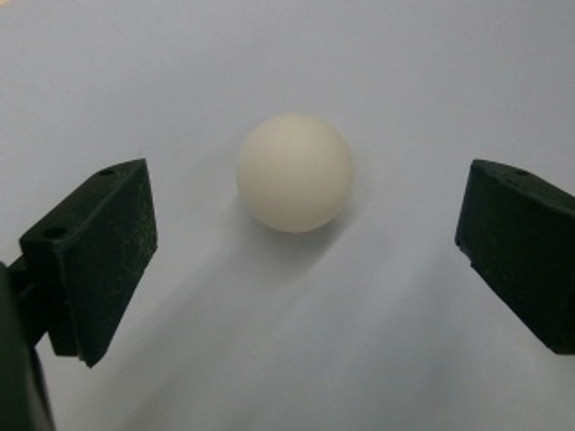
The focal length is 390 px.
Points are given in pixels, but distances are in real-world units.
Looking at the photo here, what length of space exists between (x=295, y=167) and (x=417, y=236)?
5.6 centimetres

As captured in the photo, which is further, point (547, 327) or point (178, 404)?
point (178, 404)

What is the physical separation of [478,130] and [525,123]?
24 millimetres

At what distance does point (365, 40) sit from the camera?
0.190 meters

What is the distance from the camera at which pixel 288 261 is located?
0.141 m

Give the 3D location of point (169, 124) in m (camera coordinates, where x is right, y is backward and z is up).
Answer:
(-0.049, -0.162, 0.038)

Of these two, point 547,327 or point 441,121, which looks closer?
point 547,327

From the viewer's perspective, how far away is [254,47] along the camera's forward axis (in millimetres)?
183

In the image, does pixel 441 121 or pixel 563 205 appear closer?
pixel 563 205

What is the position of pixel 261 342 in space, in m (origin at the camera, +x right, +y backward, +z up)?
(-0.009, -0.129, -0.042)

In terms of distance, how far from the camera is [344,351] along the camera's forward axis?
5.10 inches

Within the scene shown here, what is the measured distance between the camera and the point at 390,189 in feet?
0.513

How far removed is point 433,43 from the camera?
0.192 metres

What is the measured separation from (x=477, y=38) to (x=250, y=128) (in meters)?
0.127

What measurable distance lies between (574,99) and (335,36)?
0.382 ft

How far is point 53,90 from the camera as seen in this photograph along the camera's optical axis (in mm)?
166

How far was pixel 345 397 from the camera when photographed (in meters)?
0.124

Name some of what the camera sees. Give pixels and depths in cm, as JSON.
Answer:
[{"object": "small white ball", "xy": [293, 171], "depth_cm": 12.9}]
